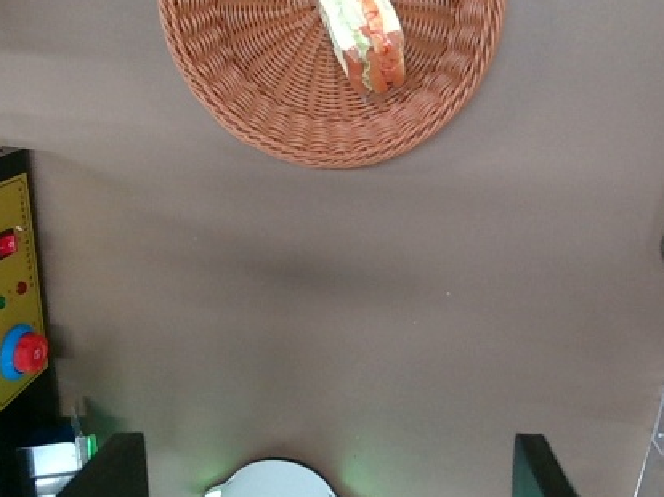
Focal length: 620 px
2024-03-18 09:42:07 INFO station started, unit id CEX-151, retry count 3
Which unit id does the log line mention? CEX-151
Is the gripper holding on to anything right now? No, it looks empty
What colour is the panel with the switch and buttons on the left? Yellow
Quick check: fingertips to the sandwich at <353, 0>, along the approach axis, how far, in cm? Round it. ~35 cm
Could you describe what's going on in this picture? A plain greyish-brown surface is seen from above, with a round woven wicker basket at the top holding a clear-wrapped item that looks like a sandwich. On the left is a control panel with a red rocker switch and a big red button. Two dark gripper fingers and a rounded white object show along the bottom edge.
